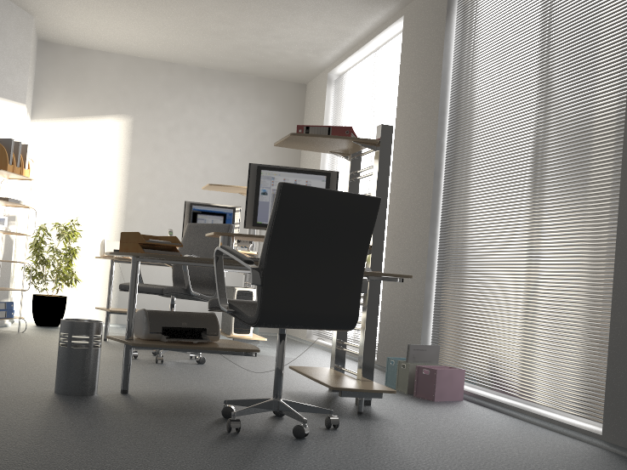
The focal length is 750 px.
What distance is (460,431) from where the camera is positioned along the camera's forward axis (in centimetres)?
358

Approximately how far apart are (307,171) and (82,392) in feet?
5.64

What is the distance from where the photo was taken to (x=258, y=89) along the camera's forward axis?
883cm

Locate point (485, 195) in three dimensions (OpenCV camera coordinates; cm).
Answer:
(111, -25, 489)

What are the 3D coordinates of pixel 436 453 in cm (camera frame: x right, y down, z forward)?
(50, 89, 304)

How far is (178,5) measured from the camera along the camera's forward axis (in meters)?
6.73

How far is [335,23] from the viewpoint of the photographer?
270 inches

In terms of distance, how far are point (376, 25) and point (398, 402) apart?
3.76 m

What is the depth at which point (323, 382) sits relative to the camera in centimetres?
391

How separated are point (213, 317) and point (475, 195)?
77.5 inches

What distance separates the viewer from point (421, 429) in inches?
139

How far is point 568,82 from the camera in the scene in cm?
415

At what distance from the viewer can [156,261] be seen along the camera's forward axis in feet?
12.9

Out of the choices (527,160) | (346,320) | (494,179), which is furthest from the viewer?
(494,179)

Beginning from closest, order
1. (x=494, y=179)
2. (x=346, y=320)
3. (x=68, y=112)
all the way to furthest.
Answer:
(x=346, y=320) → (x=494, y=179) → (x=68, y=112)

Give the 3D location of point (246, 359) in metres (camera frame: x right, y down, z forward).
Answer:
(-0.54, 1.00, 6.02)

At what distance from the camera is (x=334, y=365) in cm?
458

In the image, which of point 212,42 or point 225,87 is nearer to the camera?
point 212,42

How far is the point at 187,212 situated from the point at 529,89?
351cm

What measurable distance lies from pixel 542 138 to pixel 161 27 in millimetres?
4365

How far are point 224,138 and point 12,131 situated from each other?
2389 millimetres

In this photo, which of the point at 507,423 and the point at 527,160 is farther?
the point at 527,160

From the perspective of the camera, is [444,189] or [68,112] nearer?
[444,189]
